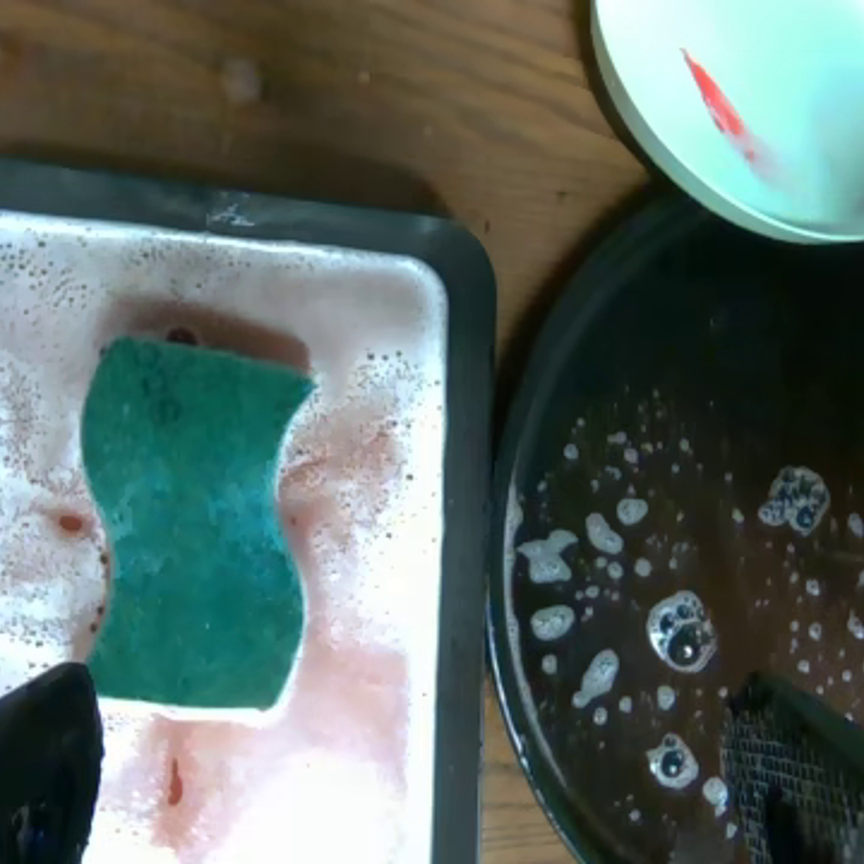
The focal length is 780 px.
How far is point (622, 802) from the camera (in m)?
0.32
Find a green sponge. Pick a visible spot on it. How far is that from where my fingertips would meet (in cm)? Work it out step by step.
Where the fingertips would meet: at (406, 710), depth ≈ 9.5 cm
Green sponge: at (193, 406), depth ≈ 24.9 cm
Forward = object depth - fingertip depth = 24.9 - 9.5 = 15.4 cm
Right of the fingertips ≈ -7.0 cm
Down from the fingertips ≈ -4.2 cm
Distance = sqrt(forward^2 + right^2 + down^2) = sqrt(15.4^2 + (-7.0)^2 + (-4.2)^2) = 17.4 cm
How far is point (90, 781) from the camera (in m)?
0.09
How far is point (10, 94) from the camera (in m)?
0.26
